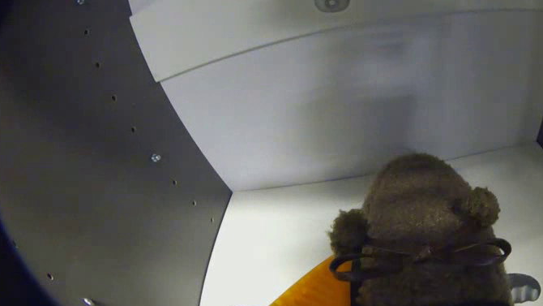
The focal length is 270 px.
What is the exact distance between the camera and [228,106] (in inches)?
8.37

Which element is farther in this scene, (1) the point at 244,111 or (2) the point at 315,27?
(1) the point at 244,111

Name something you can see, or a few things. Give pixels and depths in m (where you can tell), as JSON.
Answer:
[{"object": "fuzzy brown slipper", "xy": [422, 221]}, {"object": "white shelf", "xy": [234, 20], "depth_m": 0.160}, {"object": "shoe cabinet", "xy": [88, 155]}, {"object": "white cabinet floor", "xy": [267, 235], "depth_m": 0.237}]

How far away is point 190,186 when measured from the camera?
0.799 ft

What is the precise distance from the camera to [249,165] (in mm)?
261

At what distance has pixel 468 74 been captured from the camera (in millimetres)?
141

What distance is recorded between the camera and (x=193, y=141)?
257 millimetres

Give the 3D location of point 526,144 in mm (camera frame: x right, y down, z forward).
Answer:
(236, -4, 165)

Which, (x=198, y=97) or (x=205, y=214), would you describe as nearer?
(x=198, y=97)

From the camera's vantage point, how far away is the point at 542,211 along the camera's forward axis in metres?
0.12

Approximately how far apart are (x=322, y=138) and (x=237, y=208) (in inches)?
5.31

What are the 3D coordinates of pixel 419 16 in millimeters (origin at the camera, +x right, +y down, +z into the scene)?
(84, -99, 125)

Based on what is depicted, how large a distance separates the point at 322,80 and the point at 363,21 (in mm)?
55

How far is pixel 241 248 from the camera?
237mm

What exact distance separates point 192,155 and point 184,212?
6.2 cm

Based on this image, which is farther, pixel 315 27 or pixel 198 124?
pixel 198 124

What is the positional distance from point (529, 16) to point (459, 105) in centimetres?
10.0

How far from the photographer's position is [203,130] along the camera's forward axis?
239mm
